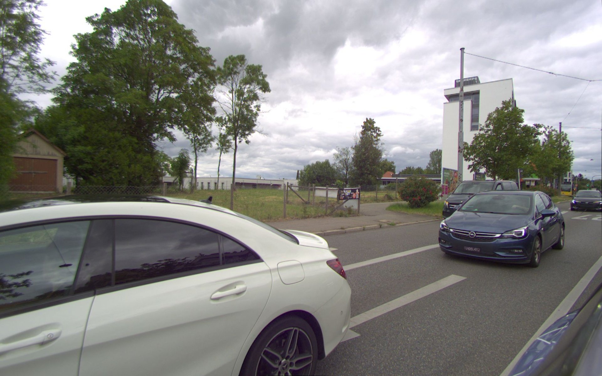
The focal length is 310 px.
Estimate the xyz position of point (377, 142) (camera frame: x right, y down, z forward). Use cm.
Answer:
(1703, -854, 6621)

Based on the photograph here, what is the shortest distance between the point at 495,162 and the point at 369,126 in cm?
3976

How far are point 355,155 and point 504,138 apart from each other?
113ft

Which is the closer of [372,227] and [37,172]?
[372,227]

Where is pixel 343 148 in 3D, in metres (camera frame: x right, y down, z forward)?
(9.30, -6.96, 61.70)

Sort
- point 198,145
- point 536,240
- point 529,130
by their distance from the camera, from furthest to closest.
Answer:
point 198,145 > point 529,130 > point 536,240

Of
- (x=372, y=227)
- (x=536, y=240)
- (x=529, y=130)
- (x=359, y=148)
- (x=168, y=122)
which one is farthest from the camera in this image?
(x=359, y=148)

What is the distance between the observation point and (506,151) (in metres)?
25.2

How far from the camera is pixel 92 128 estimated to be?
20614 millimetres

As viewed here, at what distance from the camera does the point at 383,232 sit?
10166 mm

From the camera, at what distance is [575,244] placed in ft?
26.6

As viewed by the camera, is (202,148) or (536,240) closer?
(536,240)

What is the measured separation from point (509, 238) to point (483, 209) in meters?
1.25

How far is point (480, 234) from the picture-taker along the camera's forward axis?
602 cm

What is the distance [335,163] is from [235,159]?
1270 inches

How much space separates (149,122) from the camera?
24.9 m

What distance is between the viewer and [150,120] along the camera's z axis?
25063 millimetres

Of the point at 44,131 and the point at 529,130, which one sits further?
the point at 529,130

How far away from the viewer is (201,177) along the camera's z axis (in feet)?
225

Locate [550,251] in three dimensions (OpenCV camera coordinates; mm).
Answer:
(5920, 1501, 7257)

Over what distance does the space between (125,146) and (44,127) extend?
4.60 meters

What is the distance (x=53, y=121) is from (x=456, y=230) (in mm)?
24055

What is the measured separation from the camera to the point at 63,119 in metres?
19.7
